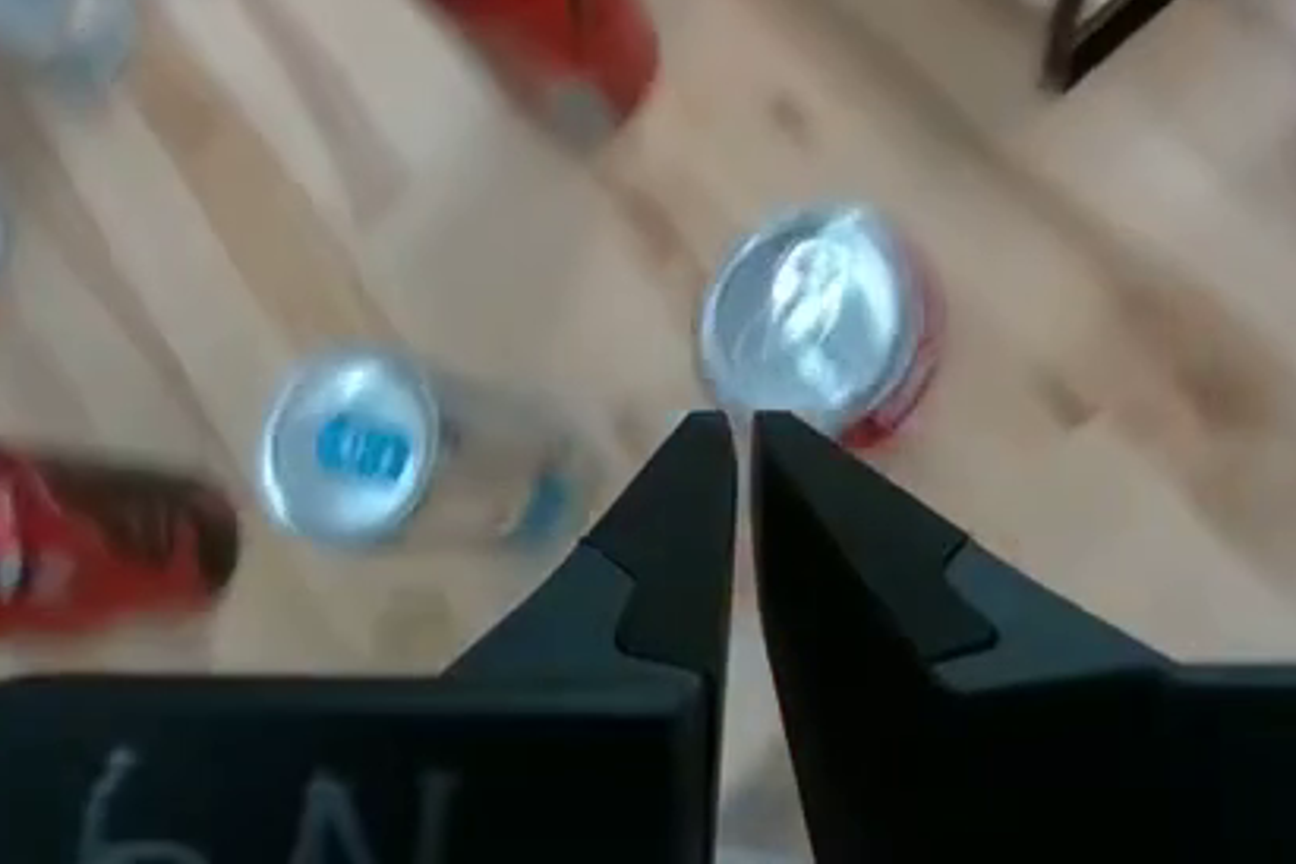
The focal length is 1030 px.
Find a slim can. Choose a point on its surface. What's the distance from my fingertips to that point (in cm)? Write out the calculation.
Where the fingertips would meet: at (760, 465), depth: about 10.9 cm
Slim can: at (417, 455), depth: about 25.5 cm
Ahead = object depth - fingertip depth = 25.5 - 10.9 = 14.6 cm
Right of the fingertips: about -7.1 cm
Down from the fingertips: about 2.3 cm
Total distance = sqrt(ahead^2 + right^2 + down^2) = sqrt(14.6^2 + (-7.1)^2 + 2.3^2) = 16.4 cm
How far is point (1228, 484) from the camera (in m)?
0.326
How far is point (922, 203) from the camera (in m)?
0.374
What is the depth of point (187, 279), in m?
0.446
